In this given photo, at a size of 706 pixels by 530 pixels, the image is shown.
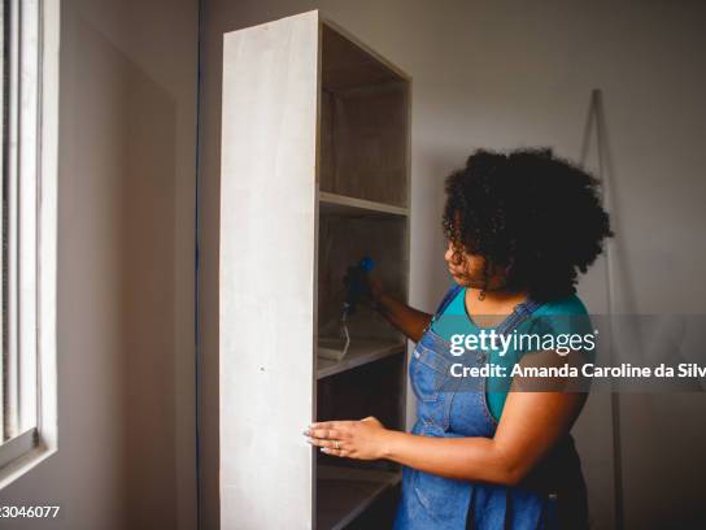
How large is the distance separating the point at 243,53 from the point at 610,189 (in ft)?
3.91

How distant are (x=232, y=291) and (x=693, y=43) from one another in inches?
60.7

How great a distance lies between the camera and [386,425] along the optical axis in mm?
1604

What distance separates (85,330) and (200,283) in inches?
25.9

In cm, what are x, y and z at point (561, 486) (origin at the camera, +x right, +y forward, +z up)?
(45, 110, -48)

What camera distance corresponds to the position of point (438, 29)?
1786 millimetres

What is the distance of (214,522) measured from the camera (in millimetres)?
2070

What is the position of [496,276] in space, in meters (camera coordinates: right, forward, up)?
(0.31, 1.10, -0.02)

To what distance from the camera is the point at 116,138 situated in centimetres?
149

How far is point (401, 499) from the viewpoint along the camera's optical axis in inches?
49.2

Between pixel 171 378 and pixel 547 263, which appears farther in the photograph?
pixel 171 378

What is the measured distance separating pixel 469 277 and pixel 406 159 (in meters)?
0.57

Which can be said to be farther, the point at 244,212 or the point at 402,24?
the point at 402,24

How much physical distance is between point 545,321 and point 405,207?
67 cm

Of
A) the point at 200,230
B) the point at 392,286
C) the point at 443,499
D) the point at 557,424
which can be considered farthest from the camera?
the point at 200,230

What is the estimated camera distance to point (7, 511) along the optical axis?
3.64 ft

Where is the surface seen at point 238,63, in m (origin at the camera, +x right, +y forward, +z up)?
(-0.26, 1.18, 0.46)

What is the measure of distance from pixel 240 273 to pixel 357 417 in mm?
712

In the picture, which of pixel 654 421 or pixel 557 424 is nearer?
pixel 557 424

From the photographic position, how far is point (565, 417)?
3.06ft

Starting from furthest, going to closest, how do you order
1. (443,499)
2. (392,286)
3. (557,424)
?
1. (392,286)
2. (443,499)
3. (557,424)

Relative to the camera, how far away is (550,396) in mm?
917

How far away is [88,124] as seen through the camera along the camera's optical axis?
1.38 meters
